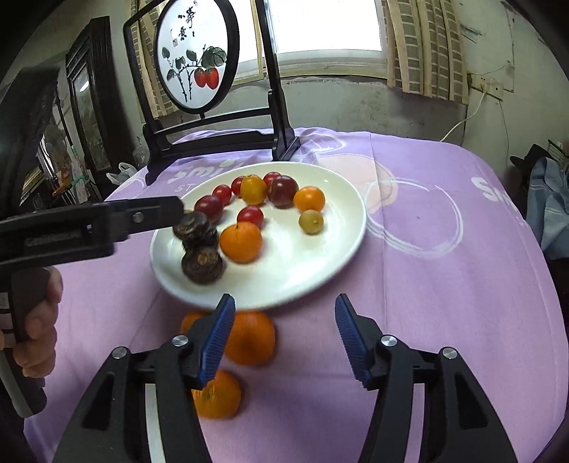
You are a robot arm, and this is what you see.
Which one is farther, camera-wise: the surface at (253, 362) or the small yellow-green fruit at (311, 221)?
The small yellow-green fruit at (311, 221) is the more distant one.
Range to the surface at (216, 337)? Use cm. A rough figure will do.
The depth is 9 centimetres.
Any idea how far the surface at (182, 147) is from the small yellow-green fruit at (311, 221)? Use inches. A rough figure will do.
roughly 16 inches
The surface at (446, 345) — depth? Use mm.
I'd say 131 millimetres.
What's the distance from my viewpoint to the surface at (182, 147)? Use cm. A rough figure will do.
Estimated at 45 centimetres.
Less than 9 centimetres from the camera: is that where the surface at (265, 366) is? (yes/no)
No
